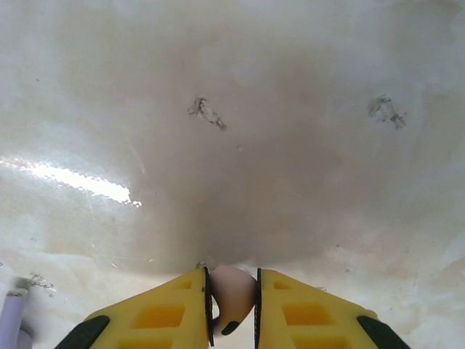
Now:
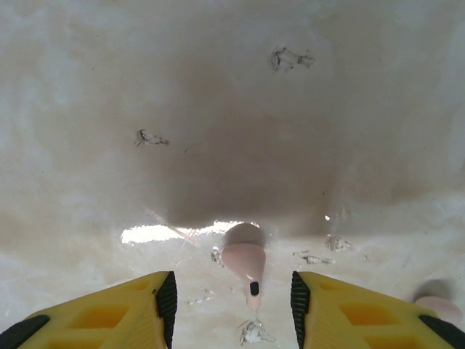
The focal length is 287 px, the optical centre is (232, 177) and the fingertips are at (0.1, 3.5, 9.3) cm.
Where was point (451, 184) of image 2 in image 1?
[432, 278]
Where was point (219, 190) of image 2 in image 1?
[247, 203]
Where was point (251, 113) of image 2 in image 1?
[324, 142]
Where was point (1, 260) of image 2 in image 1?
out of view
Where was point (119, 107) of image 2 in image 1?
[193, 59]
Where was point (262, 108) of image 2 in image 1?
[336, 144]
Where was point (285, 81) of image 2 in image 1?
[371, 130]
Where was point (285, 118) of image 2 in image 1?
[349, 163]
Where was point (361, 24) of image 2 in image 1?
[456, 116]
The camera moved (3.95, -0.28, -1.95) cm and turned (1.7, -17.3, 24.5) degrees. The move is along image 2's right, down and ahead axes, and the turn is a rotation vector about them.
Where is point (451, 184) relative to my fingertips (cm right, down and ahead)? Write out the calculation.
In image 1: (432, 278)
Lens distortion: small
With the camera's turn undone = (432, 278) rotated by (-1.7, 17.3, -24.5) degrees = (643, 176)
Disparity in x = 643 - 451 = 192 px
Pixels from centre = 643 - 232 = 411 px
Depth = (focal length * move right - pixels from centre * move ahead) / disparity = (287 * 3.95 - 411 * (-1.95)) / 192 = (1133.65 - (-801.45)) / 192 = 1935.1 / 192 = 10.1 cm
Right of the camera = (x - centre x) * depth / focal length = (451 - 232) * 10.1 / 287 = 7.7 cm
Down from the camera = (y - centre y) * depth / focal length = (184 - 177) * 10.1 / 287 = 0.2 cm
From the fingertips = (right, down, depth) - fingertips = (7.7, 0.2, 10.1) - (0.1, 3.5, 9.3) = (7.6, -3.3, 0.8) cm
Between the fingers? no
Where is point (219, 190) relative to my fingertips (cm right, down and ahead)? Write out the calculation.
In image 1: (247, 203)
Lens distortion: small
With the camera's turn undone = (247, 203) rotated by (-1.7, 17.3, -24.5) degrees = (348, 185)
Disparity in x = 348 - 219 = 129 px
Pixels from centre = 348 - 232 = 116 px
Depth = (focal length * move right - pixels from centre * move ahead) / disparity = (287 * 3.95 - 116 * (-1.95)) / 129 = (1133.65 - (-226.2)) / 129 = 1359.85 / 129 = 10.5 cm
Right of the camera = (x - centre x) * depth / focal length = (219 - 232) * 10.5 / 287 = -0.5 cm
Down from the camera = (y - centre y) * depth / focal length = (190 - 177) * 10.5 / 287 = 0.5 cm
From the fingertips = (right, down, depth) - fingertips = (-0.5, 0.5, 10.5) - (0.1, 3.5, 9.3) = (-0.6, -3.0, 1.2) cm
Between the fingers? no
